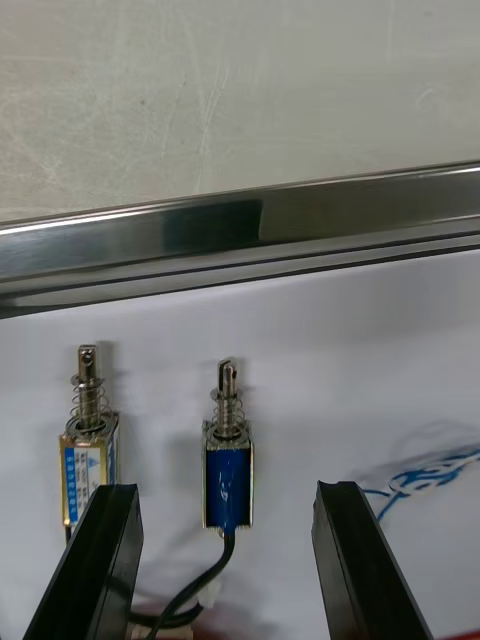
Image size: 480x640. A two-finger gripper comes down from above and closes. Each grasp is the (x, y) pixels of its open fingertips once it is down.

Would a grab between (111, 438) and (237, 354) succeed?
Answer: No

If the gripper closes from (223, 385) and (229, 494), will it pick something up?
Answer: No

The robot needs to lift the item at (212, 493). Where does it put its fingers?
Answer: [[165, 443], [286, 440]]

